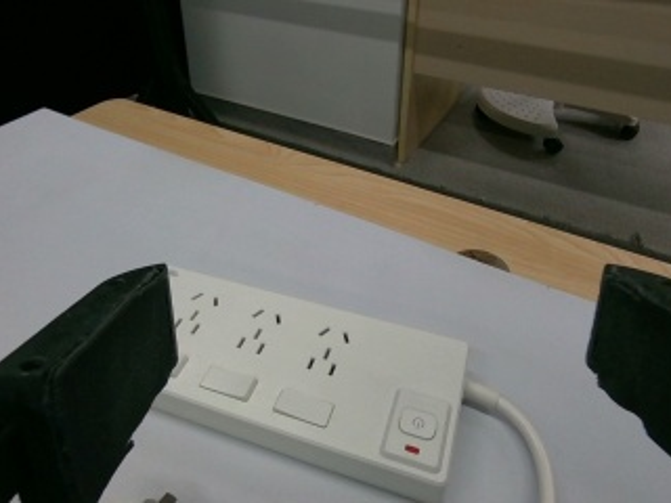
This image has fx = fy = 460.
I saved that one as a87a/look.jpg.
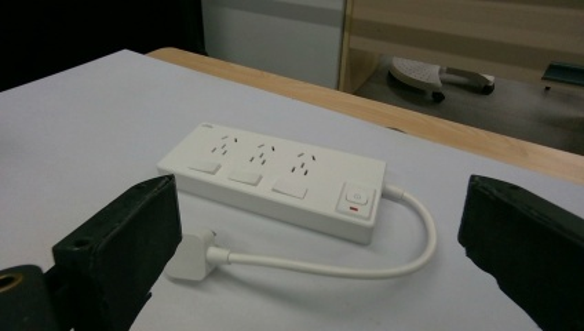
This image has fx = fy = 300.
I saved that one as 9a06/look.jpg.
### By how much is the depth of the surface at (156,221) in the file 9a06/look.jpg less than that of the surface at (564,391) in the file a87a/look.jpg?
18.8 centimetres.

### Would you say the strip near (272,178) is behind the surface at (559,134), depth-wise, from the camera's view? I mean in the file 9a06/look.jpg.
No.

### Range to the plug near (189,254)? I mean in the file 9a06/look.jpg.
21.2 centimetres.

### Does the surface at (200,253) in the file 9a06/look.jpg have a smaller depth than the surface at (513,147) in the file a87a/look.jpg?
Yes.

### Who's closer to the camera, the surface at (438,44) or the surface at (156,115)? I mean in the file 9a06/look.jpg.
The surface at (156,115).

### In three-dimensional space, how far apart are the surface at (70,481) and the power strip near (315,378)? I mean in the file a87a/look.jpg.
19.0 centimetres.

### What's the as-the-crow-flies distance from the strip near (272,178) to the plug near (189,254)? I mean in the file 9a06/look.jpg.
9.8 centimetres.

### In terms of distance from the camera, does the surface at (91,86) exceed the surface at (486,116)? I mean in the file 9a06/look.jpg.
No.

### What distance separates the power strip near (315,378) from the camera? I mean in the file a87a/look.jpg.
24.6 centimetres.

